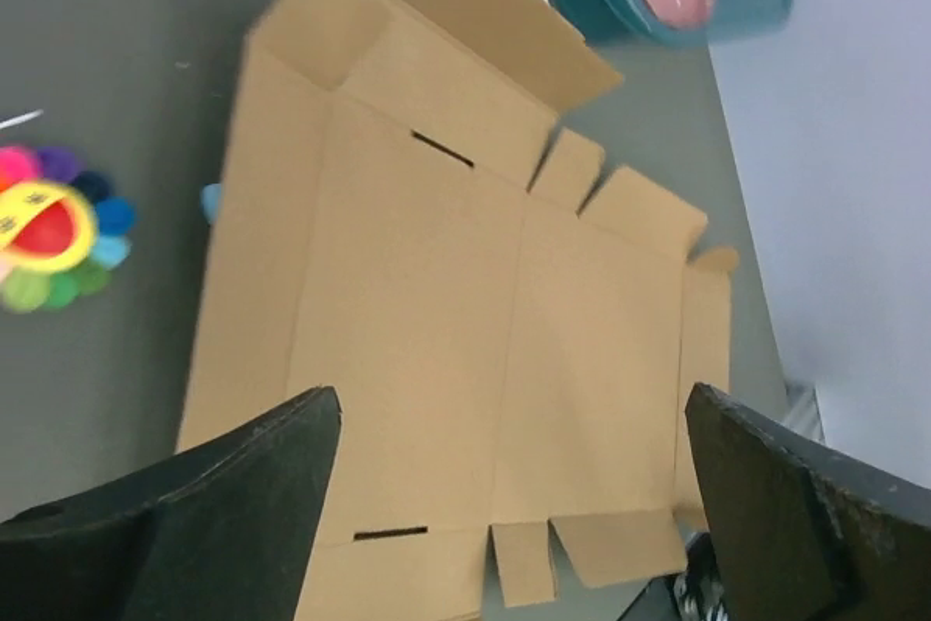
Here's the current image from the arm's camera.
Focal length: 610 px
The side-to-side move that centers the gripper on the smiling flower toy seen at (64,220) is 0.200 m to the left.
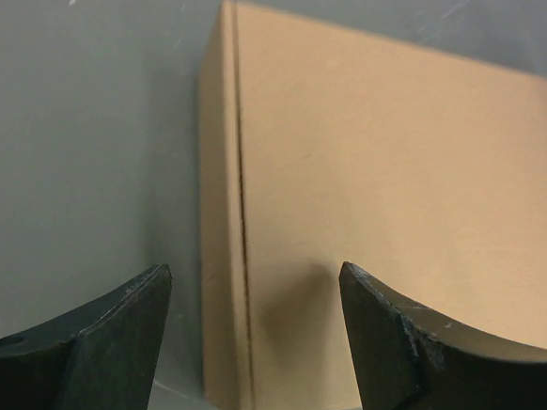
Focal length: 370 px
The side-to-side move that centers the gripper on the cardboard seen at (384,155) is 0.064 m to the right.
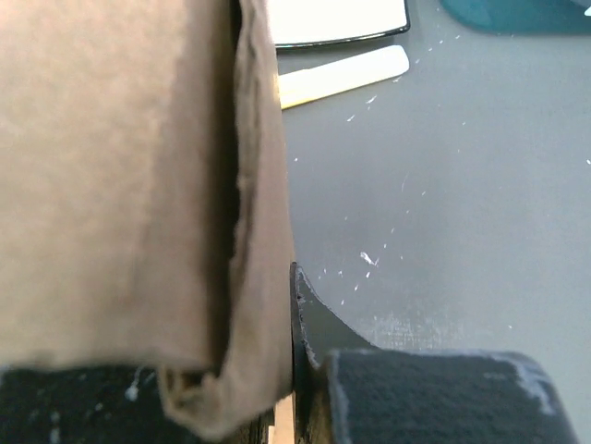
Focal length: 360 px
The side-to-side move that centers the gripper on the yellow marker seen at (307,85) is 0.013 m to the right.
